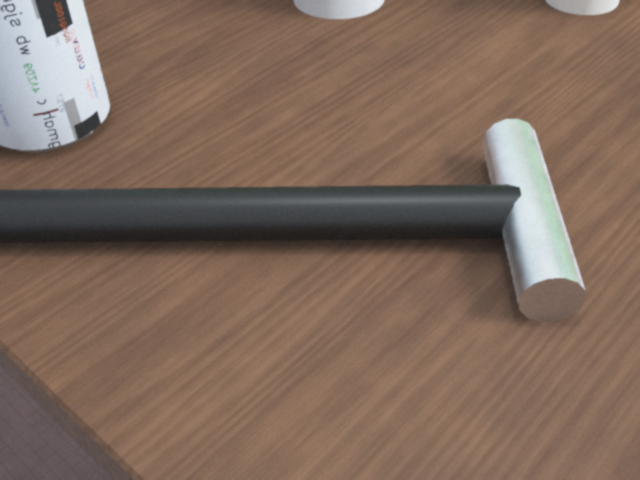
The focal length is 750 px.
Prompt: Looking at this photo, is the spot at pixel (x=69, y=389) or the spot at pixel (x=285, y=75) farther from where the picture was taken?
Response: The spot at pixel (x=285, y=75).

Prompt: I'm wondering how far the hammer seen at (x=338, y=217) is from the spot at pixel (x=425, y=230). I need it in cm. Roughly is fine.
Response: ~4 cm.

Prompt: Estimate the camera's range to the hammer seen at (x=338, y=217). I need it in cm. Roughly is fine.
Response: ~34 cm.

